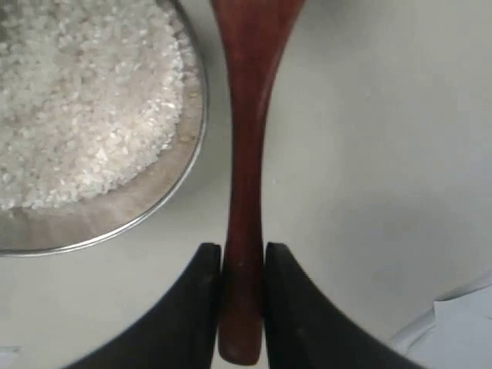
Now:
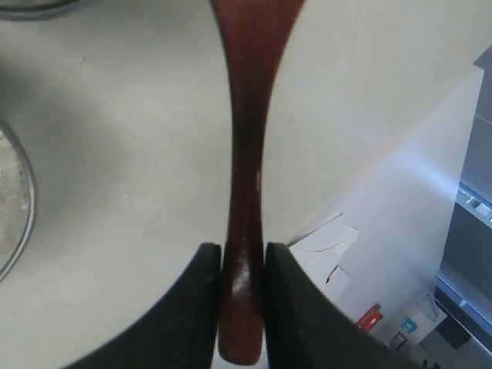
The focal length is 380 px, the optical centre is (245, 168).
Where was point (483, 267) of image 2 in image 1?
out of view
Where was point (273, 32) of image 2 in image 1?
moved
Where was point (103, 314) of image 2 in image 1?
hidden
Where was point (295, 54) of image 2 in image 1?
[471, 49]
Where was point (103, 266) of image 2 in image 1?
hidden
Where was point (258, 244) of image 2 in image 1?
on the gripper
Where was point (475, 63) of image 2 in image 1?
out of view
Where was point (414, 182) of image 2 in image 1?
out of view
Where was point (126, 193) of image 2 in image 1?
[273, 178]
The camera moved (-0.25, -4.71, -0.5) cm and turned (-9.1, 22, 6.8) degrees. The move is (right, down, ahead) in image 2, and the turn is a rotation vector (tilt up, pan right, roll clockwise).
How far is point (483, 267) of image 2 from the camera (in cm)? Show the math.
Match in image 1: out of view, so can't triangulate
Estimated depth ≈ 235.7 cm
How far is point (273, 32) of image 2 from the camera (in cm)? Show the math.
Match in image 1: it moved, so can't triangulate
Estimated depth ≈ 8.5 cm
